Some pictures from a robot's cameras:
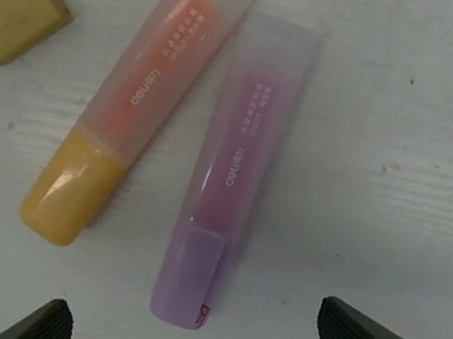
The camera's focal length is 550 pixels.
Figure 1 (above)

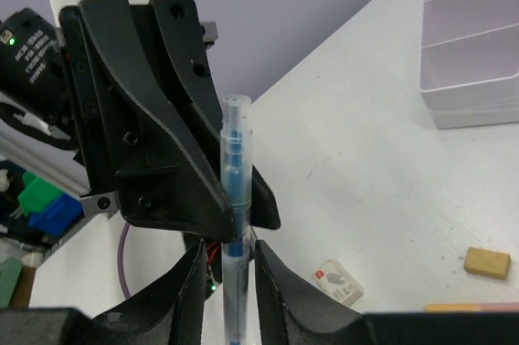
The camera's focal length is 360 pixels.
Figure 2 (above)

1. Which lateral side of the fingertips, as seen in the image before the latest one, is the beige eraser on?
left
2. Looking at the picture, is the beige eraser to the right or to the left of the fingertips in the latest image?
right
